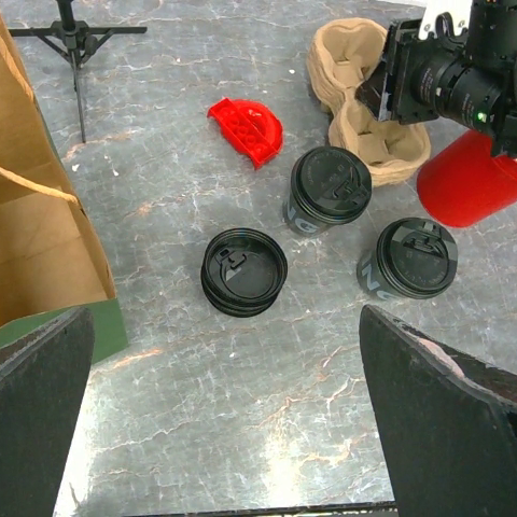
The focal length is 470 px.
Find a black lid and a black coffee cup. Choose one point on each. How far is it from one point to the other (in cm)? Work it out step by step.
Black lid: at (243, 269), depth ~ 51.7 cm
Black coffee cup: at (329, 198), depth ~ 48.9 cm
Gap across the image ~ 11.6 cm
Depth gap = 51.7 - 48.9 = 2.8 cm
Straight-line distance = sqrt(gap across the image**2 + depth gap**2) = sqrt(11.6**2 + 2.8**2) = 11.9 cm
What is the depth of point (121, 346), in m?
0.479
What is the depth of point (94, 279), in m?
0.523
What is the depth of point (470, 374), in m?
0.090
